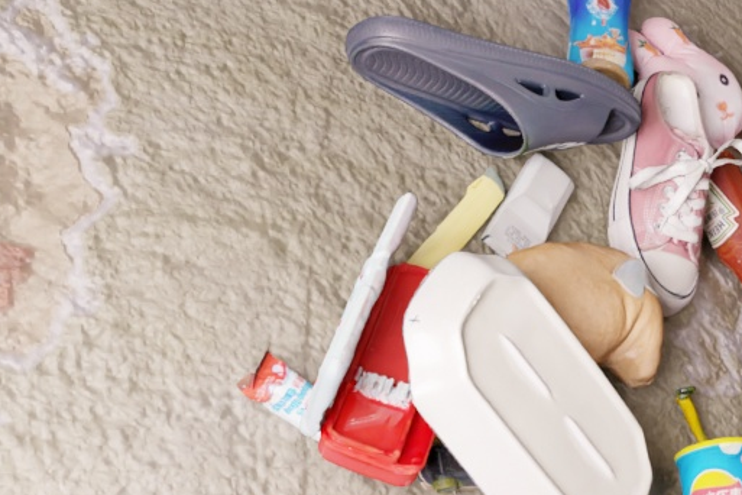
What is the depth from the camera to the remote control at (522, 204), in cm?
115.1
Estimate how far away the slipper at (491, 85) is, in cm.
113.0
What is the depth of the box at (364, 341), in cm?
93.8
